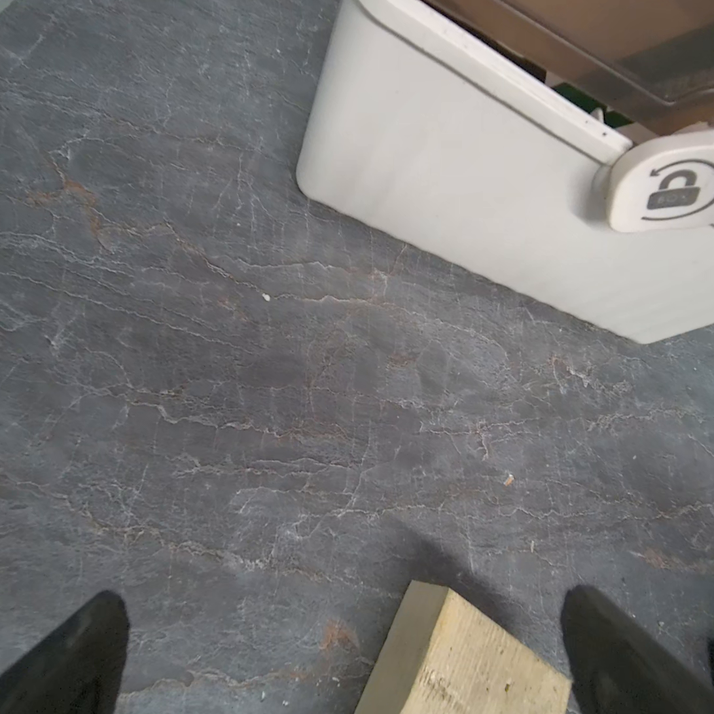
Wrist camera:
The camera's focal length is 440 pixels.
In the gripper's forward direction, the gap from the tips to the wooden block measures five centimetres.
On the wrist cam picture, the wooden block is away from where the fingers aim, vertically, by twelve centimetres down.
